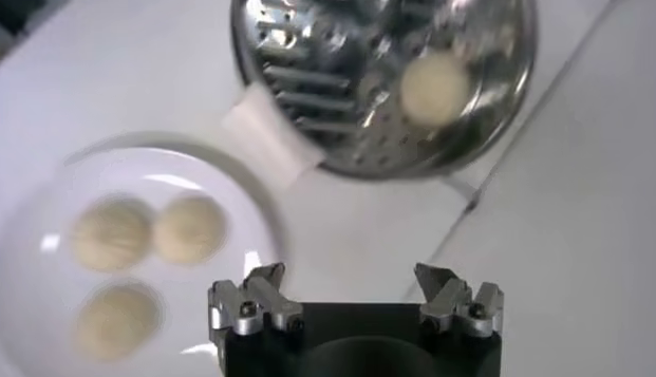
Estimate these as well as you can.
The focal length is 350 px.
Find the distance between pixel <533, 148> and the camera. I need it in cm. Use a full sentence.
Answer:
Relative to the camera, pixel <533, 148> sits at a depth of 53.9 cm.
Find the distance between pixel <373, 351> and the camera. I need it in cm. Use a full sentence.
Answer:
Relative to the camera, pixel <373, 351> sits at a depth of 12.9 cm.
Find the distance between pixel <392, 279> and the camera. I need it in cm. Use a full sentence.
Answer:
Relative to the camera, pixel <392, 279> sits at a depth of 51.5 cm.
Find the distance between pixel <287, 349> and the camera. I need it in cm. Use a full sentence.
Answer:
Relative to the camera, pixel <287, 349> sits at a depth of 13.5 cm.
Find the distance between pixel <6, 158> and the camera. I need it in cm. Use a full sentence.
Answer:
Relative to the camera, pixel <6, 158> sits at a depth of 39.6 cm.
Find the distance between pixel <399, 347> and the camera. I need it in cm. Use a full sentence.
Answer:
Relative to the camera, pixel <399, 347> sits at a depth of 13.1 cm.
